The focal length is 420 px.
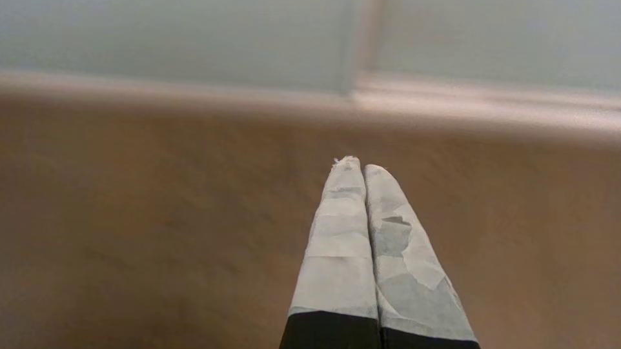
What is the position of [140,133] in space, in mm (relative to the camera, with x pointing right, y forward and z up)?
(-314, 780, 75)

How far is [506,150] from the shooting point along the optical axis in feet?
2.477

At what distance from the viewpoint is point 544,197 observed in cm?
73.5

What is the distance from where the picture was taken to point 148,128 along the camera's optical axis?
782 millimetres

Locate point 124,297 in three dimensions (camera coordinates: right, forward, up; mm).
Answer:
(-318, 704, -210)

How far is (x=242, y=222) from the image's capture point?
73.2 centimetres

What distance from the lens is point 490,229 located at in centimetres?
72.0

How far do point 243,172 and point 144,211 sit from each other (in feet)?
0.617

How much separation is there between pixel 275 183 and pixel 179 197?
172 millimetres

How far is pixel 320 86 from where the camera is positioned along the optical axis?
0.671m

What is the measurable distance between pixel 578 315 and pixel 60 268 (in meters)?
0.896

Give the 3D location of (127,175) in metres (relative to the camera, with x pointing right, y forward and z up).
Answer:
(-0.331, 0.760, -0.003)

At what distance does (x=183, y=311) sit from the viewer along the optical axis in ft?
2.281

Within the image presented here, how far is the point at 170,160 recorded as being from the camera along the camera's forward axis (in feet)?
2.511

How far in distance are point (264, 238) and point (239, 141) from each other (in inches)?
7.24

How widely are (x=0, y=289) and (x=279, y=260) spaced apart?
0.482 metres

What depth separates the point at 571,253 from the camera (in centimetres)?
71.0

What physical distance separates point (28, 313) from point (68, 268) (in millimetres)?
96
